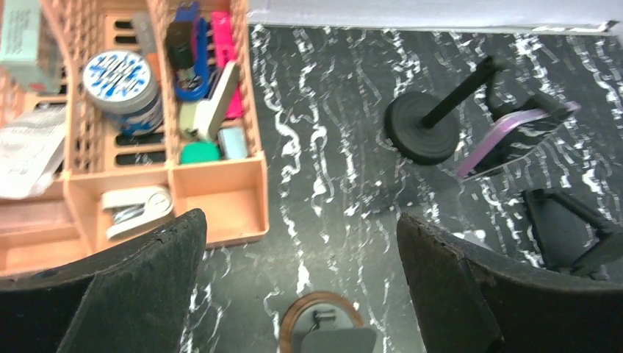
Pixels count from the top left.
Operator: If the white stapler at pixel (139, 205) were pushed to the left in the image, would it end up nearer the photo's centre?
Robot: no
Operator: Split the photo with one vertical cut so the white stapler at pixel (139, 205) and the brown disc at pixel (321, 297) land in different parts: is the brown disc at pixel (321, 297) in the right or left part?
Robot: right
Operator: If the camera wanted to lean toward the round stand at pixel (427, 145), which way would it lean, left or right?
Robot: right
